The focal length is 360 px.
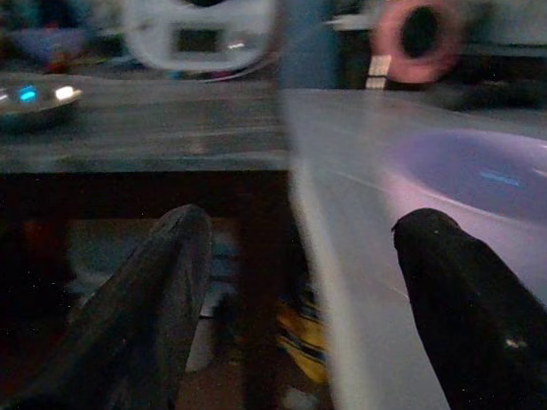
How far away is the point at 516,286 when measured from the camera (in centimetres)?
6.4

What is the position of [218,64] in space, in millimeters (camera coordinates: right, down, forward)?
(-99, -256, 653)

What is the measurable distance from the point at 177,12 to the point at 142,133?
364 mm

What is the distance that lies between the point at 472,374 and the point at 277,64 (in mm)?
692

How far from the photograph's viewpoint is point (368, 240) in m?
0.231

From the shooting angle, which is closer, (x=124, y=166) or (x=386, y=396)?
(x=386, y=396)

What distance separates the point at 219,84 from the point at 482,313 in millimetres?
639

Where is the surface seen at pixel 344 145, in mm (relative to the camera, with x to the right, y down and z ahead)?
(78, -67, 398)

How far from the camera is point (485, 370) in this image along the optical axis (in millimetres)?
61

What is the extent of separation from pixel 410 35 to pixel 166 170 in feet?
1.500

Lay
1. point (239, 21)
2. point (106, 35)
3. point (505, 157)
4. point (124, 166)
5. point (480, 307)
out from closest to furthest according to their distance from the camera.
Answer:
point (480, 307) → point (505, 157) → point (124, 166) → point (239, 21) → point (106, 35)

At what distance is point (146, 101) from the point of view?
1.762ft

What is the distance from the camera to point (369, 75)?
2.209 ft

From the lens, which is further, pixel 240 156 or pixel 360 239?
pixel 240 156

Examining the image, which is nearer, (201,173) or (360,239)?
(360,239)

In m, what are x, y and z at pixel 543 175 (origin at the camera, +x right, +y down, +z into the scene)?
(0.161, -0.018, 0.212)

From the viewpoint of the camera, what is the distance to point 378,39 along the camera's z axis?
1.949 feet

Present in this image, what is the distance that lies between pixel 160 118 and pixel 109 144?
9.8 cm

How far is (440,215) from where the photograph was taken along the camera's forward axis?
89 millimetres

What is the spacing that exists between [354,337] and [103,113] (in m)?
0.446

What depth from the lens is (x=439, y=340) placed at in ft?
0.251

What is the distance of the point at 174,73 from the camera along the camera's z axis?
667 millimetres

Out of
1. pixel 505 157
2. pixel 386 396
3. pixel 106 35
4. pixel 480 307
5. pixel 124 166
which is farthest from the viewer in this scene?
pixel 106 35
